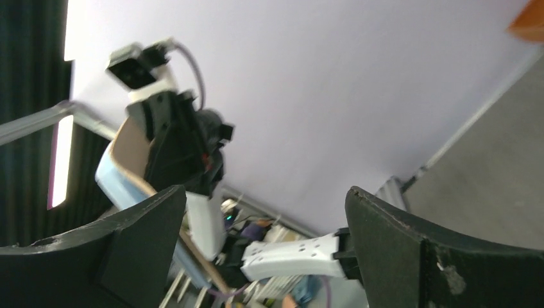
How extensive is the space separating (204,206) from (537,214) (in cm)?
47.3

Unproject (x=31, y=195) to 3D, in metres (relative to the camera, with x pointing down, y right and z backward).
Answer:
(0.379, -2.372, -2.741)

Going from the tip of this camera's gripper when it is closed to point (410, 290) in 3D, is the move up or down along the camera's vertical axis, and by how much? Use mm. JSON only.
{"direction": "down", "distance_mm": 21}

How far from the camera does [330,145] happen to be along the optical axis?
73.9cm

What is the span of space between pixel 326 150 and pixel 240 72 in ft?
0.988

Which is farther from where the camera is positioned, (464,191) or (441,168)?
(441,168)

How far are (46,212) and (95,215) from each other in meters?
0.991

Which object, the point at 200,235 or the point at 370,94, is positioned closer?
the point at 200,235

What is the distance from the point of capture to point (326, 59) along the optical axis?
636 millimetres

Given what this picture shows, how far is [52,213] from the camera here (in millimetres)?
3158

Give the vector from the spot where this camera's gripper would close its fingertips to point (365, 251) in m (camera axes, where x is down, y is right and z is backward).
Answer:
(0.022, 0.044, 0.032)

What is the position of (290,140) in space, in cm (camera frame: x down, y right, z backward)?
(-4.5, 5.9, -75.5)

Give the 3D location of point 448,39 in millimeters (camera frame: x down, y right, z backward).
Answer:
(-245, 374, -569)

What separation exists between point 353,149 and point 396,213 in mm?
657

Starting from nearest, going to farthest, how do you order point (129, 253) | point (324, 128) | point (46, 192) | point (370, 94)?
point (129, 253) → point (370, 94) → point (324, 128) → point (46, 192)

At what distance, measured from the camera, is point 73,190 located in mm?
3337

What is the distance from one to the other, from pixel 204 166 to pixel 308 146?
1.567 ft

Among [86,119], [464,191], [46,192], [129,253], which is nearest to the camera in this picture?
[129,253]

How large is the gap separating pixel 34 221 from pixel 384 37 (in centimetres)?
375.1

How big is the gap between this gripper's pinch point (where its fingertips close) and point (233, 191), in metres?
0.727

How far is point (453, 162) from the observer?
55.0cm

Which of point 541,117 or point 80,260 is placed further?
point 541,117

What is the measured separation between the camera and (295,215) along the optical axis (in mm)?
878

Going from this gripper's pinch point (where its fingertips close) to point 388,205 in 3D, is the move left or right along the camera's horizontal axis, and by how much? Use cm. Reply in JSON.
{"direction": "right", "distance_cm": 5.0}

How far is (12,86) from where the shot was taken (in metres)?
2.027

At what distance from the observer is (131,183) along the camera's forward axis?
0.204 m

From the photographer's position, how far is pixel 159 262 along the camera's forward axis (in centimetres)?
11.5
